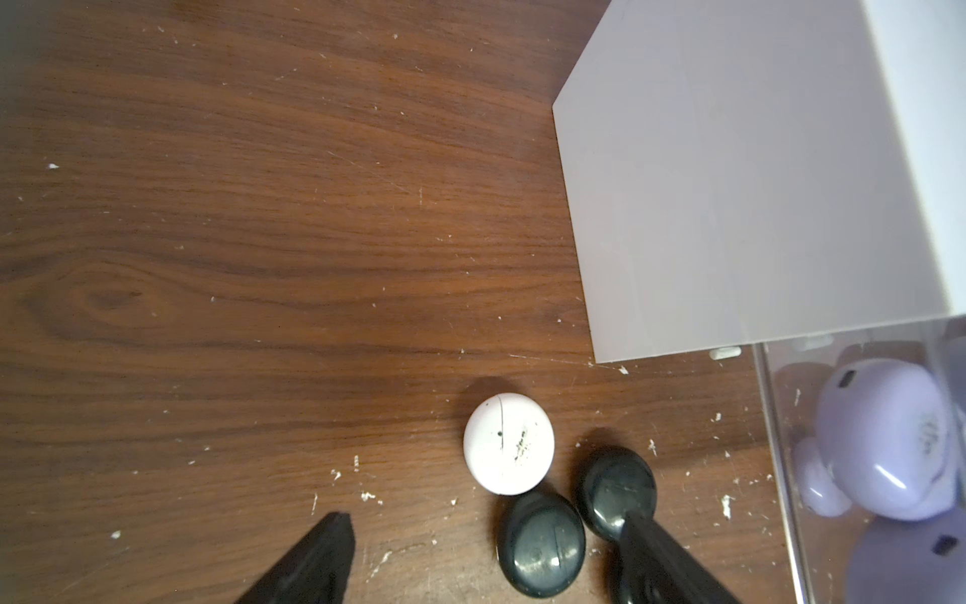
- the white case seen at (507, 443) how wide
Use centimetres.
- 4.9 centimetres
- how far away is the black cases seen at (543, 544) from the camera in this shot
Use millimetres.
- 169 millimetres
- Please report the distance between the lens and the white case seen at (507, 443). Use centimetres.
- 17.3 centimetres
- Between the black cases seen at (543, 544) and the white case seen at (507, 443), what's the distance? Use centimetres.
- 4.9 centimetres
